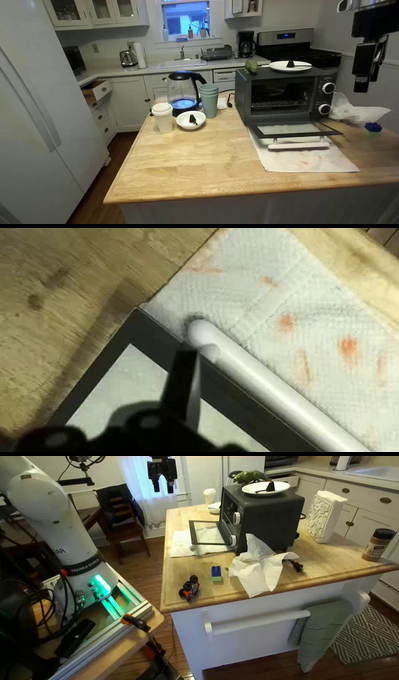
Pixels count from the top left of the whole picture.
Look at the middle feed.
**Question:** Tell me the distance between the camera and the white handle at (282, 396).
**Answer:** I'd estimate 39.6 centimeters.

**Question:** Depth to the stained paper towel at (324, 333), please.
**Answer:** 40.9 centimeters, roughly.

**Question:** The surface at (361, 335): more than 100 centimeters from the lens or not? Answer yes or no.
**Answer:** no

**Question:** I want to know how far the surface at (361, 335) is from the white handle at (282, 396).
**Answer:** They're about 8.1 centimeters apart.

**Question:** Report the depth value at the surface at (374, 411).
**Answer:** It's about 42.0 centimeters away.

